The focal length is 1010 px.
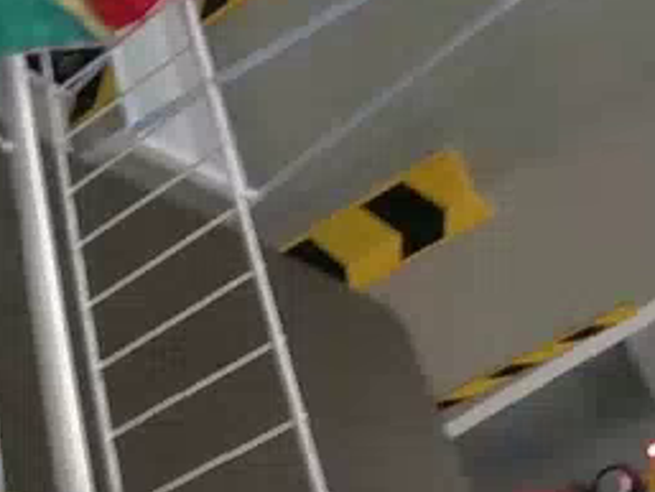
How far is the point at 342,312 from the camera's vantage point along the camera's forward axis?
3.377 ft

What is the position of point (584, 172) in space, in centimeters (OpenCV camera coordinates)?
(38.9, -11.4, 154.7)

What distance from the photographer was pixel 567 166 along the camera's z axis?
152.7 centimetres

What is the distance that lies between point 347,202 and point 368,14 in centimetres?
34.4

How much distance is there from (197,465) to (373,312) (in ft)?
1.351

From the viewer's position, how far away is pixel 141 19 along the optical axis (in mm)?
366

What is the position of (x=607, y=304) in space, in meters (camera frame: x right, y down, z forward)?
(0.544, 0.114, 1.993)

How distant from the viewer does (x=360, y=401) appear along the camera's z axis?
964 millimetres

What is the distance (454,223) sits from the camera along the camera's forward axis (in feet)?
4.987

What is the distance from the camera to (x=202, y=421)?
743 millimetres

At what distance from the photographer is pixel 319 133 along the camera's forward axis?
5.607ft

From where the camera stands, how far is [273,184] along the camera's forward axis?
1.655 m

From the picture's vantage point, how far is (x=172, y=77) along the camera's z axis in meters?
1.602

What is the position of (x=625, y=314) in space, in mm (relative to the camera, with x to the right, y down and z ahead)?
(594, 137, 2045)

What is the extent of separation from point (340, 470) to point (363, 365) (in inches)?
6.33
